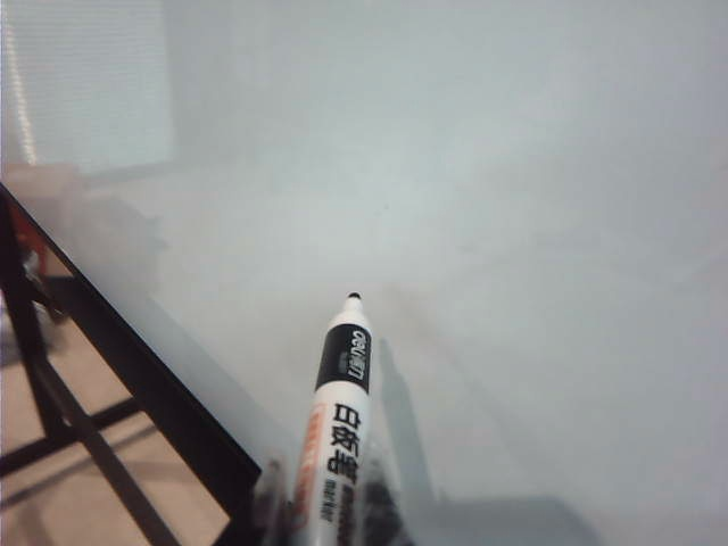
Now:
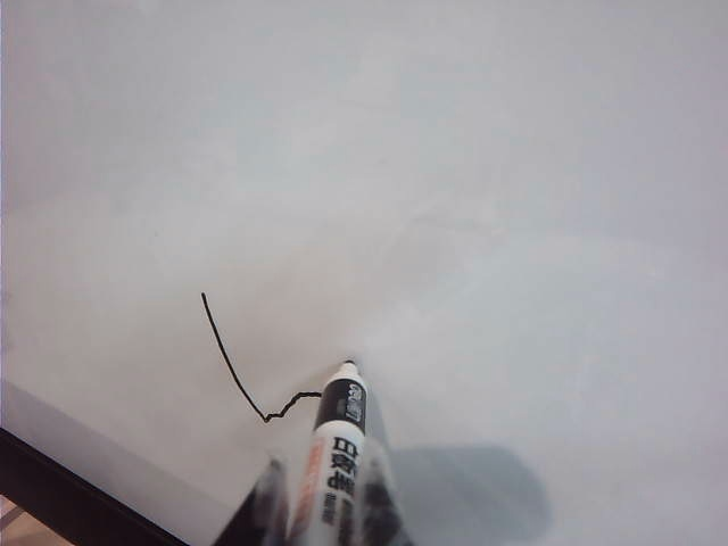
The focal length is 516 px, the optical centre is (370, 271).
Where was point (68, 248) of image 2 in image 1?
[290, 207]
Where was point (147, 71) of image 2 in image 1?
[444, 35]
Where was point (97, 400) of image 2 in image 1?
[267, 359]
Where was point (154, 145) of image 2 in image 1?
[423, 115]
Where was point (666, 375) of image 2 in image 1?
out of view
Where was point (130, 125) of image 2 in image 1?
[403, 92]
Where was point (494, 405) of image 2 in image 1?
out of view
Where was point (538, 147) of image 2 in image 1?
out of view
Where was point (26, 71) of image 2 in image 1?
[306, 25]
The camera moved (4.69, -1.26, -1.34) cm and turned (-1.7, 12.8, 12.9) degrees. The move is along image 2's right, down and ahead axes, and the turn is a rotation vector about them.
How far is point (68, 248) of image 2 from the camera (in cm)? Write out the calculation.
In image 1: (290, 207)
Lens distortion: small
Corrected for the turn = (290, 207) rotated by (1.7, -12.8, -12.9) degrees = (151, 221)
Shift in x = 151 - 68 = 83 px
Pixels from centre = 151 - 370 = -219 px
Depth = (focal length · move right - pixels from centre · move ahead) / shift = (516 · 4.69 - (-219) · (-1.34)) / 83 = (2420.04 - 293.46) / 83 = 2126.58 / 83 = 25.6 cm
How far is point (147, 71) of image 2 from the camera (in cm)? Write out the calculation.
In image 1: (444, 35)
Lens distortion: small
Corrected for the turn = (444, 35) rotated by (1.7, -12.8, -12.9) degrees = (272, 17)
Shift in x = 272 - 147 = 125 px
Pixels from centre = 272 - 370 = -98 px
Depth = (focal length · move right - pixels from centre · move ahead) / shift = (516 · 4.69 - (-98) · (-1.34)) / 125 = (2420.04 - 131.32) / 125 = 2288.72 / 125 = 18.3 cm
